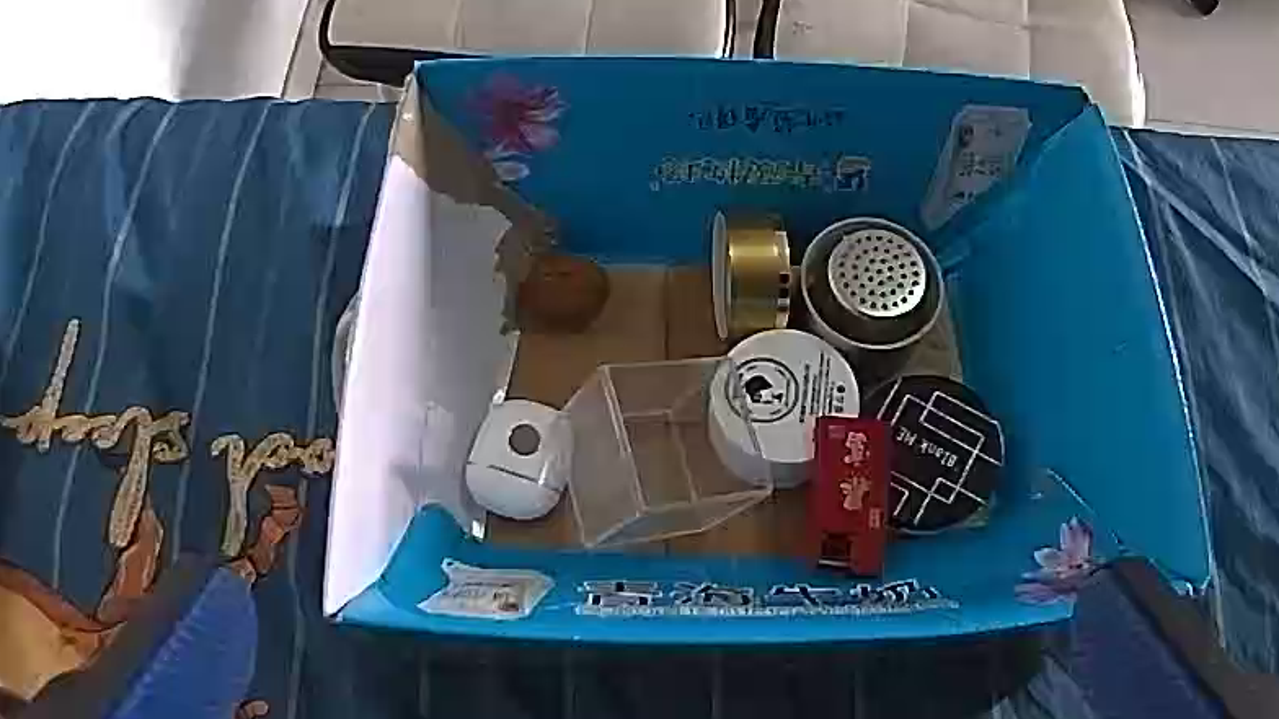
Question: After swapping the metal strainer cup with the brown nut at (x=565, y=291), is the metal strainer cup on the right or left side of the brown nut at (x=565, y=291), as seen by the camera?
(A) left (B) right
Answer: A

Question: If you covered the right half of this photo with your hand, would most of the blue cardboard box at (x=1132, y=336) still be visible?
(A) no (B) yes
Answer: A

